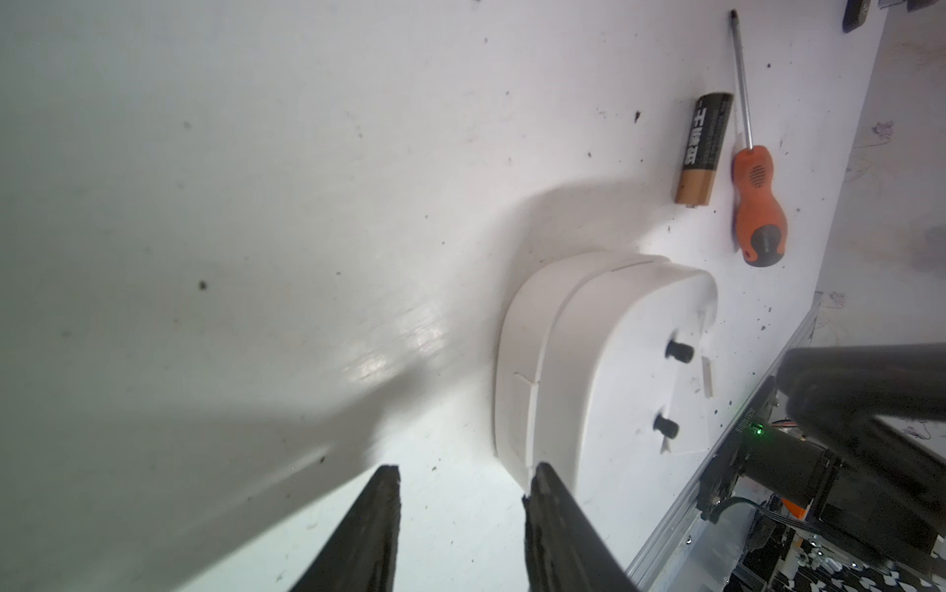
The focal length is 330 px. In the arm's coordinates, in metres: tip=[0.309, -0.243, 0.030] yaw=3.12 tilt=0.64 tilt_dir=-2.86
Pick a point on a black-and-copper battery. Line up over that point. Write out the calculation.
Black-and-copper battery: at (711, 114)
Where the gripper would land: (431, 436)
Error right in the picture ≈ 0.148 m
Error up in the picture ≈ 0.105 m
Picture right, in the arm's axes = (cos(yaw), sin(yaw)) = (cos(3.12), sin(3.12)) = (-1.000, 0.022)
Picture up, in the arm's axes = (-sin(yaw), cos(yaw)) = (-0.022, -1.000)
Move = error right × picture right + error up × picture up = 0.148 × (-1.000, 0.022) + 0.105 × (-0.022, -1.000) = (-0.150, -0.102) m
New position = tip + move = (0.309, -0.243) + (-0.150, -0.102) = (0.159, -0.345) m
Distance to move = √((-0.150)² + (-0.102)²) = 0.181 m
Already lined up (within 0.02 m)? 0.181 ≥ 0.02, so no
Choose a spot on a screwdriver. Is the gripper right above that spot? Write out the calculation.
Screwdriver: at (760, 216)
Where the gripper would land: (431, 436)
Error right in the picture ≈ 0.234 m
Error up in the picture ≈ 0.057 m
Picture right, in the arm's axes = (cos(yaw), sin(yaw)) = (cos(3.12), sin(3.12)) = (-1.000, 0.022)
Picture up, in the arm's axes = (-sin(yaw), cos(yaw)) = (-0.022, -1.000)
Move = error right × picture right + error up × picture up = 0.234 × (-1.000, 0.022) + 0.057 × (-0.022, -1.000) = (-0.235, -0.052) m
New position = tip + move = (0.309, -0.243) + (-0.235, -0.052) = (0.074, -0.295) m
Distance to move = √((-0.235)² + (-0.052)²) = 0.241 m
Lined up (within 0.02 m)? 0.241 ≥ 0.02, so no
